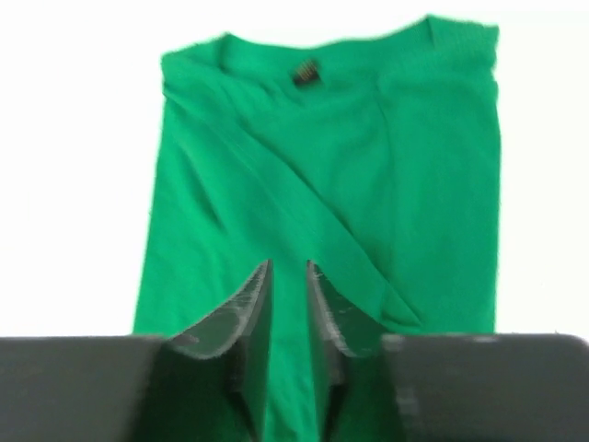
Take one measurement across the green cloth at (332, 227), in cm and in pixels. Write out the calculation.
Physical size ≈ 20.8 cm
Opposite edges: (150, 222), (497, 233)
Apparent size = √((497 - 150)² + (233 - 222)²) = 347 px
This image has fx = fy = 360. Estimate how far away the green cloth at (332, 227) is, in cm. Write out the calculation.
Distance from the camera = focal length × physical size / apparent size = 360 × 20.8 / 347 = 21.6 cm
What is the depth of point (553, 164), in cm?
19.0
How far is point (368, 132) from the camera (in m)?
0.20
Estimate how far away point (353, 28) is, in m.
0.23
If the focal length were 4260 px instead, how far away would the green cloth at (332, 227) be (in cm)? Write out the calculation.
Distance from the camera = focal length × physical size / apparent size = 4260 × 20.8 / 347 = 255.4 cm
